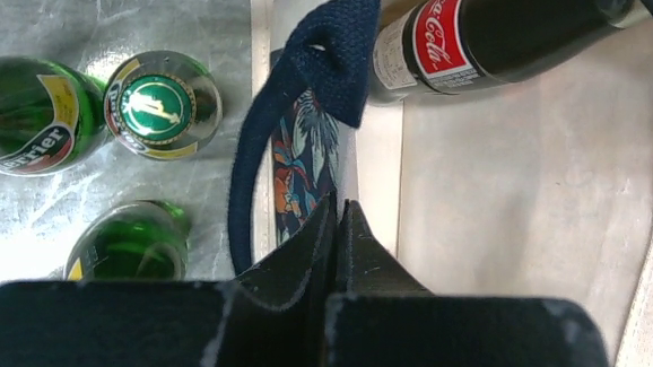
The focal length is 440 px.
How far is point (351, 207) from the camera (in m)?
0.131
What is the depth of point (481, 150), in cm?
31.8
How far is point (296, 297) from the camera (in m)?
0.069
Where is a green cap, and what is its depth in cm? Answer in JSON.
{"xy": [156, 105], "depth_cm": 16.4}
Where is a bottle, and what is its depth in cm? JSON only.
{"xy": [51, 103], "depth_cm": 20.7}
